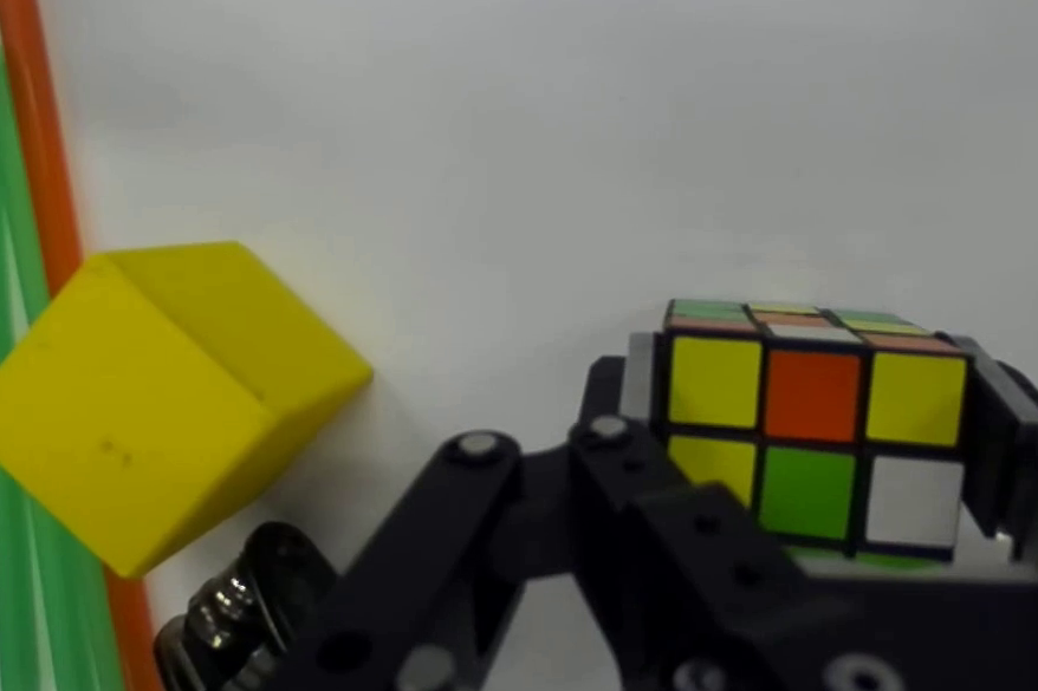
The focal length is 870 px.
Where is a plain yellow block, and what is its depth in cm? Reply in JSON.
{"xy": [159, 392], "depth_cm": 17.1}
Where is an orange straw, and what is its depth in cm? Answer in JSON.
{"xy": [30, 87], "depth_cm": 22.2}
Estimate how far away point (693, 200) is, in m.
0.213
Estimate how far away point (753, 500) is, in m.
0.158
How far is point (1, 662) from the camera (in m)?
0.241
